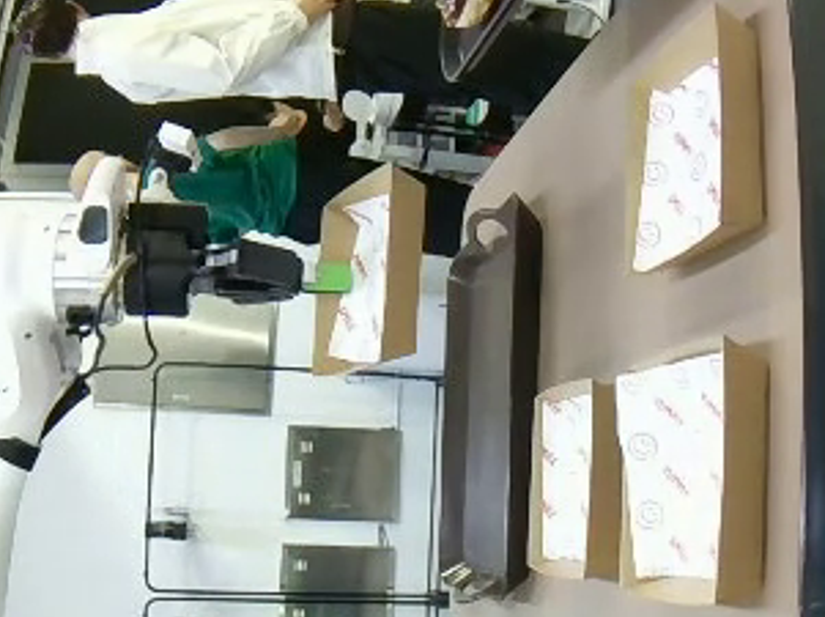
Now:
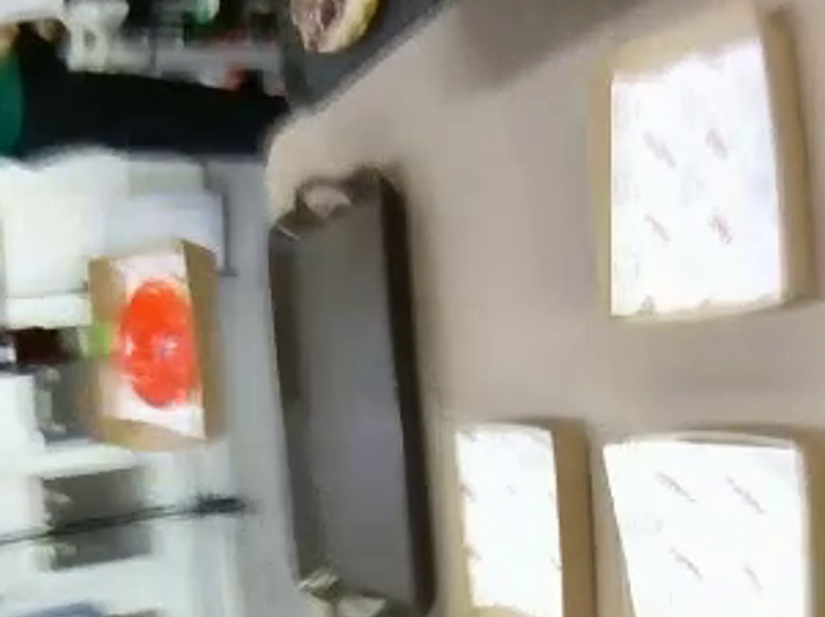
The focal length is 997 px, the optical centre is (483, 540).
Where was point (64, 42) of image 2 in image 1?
[349, 133]
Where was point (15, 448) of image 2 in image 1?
[266, 511]
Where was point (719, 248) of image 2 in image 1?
[711, 207]
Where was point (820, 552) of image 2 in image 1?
[754, 443]
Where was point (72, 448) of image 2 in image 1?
[318, 518]
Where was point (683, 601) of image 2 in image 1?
[670, 514]
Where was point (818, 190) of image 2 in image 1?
[764, 147]
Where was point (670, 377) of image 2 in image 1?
[678, 326]
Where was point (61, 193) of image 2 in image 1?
hidden
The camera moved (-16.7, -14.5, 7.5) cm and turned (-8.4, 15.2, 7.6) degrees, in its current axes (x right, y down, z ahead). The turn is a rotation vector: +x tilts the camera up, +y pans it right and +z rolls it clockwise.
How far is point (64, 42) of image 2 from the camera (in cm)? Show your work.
Same point in image 1: (349, 133)
Lens distortion: too large to triangulate
Depth ≈ 246.2 cm
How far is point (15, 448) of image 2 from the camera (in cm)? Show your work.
Same point in image 1: (266, 511)
Lens distortion: too large to triangulate
Depth ≈ 364.9 cm
